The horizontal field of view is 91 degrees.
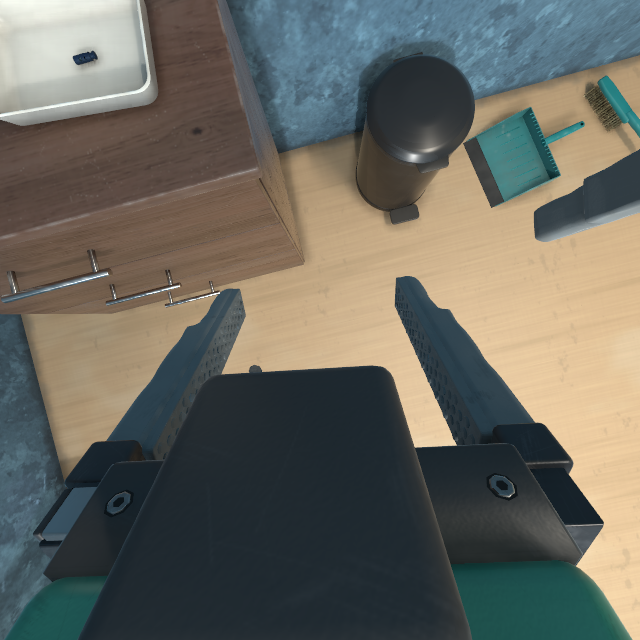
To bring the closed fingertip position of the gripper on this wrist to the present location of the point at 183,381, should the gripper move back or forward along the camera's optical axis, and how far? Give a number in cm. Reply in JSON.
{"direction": "back", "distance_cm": 6.6}

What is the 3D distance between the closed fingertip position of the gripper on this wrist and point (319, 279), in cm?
94.6

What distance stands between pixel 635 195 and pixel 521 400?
3.902ft

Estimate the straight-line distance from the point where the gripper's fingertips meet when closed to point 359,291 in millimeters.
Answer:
947

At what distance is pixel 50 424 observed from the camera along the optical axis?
1.16 meters

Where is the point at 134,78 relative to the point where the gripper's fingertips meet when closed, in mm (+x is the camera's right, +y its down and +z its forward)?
(-191, -238, 157)

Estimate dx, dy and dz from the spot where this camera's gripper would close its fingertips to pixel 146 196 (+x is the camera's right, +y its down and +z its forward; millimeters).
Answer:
(-182, -118, 164)

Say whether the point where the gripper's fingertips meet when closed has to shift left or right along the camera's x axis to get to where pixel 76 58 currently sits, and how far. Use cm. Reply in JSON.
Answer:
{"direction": "left", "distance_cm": 24.7}

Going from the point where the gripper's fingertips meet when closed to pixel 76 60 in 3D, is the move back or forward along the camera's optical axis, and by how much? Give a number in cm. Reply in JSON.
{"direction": "forward", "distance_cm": 15.3}

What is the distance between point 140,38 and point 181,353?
39.2cm

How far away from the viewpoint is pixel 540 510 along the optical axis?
0.05 meters

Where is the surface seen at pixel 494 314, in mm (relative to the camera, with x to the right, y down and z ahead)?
(602, -19, 1085)

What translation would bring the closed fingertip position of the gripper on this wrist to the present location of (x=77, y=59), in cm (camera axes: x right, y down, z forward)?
(-24.6, -25.3, 15.2)

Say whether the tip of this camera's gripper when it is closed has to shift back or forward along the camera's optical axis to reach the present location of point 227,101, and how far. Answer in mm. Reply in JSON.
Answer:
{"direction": "forward", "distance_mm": 158}

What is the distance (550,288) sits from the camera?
107.5 cm

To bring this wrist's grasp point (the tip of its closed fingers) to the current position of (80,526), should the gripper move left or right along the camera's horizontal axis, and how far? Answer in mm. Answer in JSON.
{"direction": "left", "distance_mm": 40}

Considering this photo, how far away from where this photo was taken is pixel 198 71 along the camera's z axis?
32.7 cm

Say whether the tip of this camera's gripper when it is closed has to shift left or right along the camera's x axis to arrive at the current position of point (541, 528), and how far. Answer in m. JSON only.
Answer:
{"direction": "right", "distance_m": 0.034}
